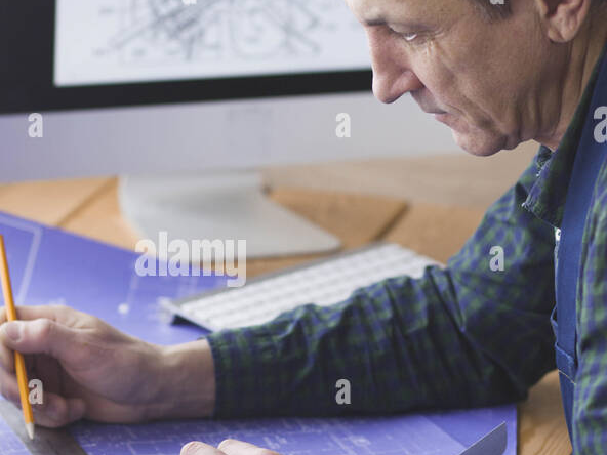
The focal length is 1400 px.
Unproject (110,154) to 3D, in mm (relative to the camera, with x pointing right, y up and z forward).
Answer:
(-216, 82, 1560)

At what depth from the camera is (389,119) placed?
1.73m

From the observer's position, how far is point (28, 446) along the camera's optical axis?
3.76 ft

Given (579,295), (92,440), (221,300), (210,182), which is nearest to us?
(579,295)

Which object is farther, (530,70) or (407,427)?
(407,427)

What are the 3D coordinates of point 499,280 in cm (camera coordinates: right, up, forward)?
(18, -5, 130)

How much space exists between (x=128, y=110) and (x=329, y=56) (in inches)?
10.2

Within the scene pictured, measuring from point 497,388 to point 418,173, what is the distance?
751mm

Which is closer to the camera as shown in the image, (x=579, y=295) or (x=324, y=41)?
(x=579, y=295)

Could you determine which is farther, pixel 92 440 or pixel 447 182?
pixel 447 182

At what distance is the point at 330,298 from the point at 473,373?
0.76 feet

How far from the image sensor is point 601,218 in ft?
3.09

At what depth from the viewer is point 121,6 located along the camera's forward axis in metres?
1.53

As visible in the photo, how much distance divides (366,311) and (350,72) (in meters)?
0.44

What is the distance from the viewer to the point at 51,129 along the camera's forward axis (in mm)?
1511

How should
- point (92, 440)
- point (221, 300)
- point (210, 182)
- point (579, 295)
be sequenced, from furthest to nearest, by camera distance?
point (210, 182), point (221, 300), point (92, 440), point (579, 295)

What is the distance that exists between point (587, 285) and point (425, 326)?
38 cm

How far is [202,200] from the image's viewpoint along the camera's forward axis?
5.72ft

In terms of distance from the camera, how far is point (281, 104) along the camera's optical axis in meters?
1.65

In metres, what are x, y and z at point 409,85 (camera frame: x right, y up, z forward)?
(0.08, 0.11, 1.11)

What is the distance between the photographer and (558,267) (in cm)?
110

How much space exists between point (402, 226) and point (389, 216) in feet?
0.13

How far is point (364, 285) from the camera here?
152 cm
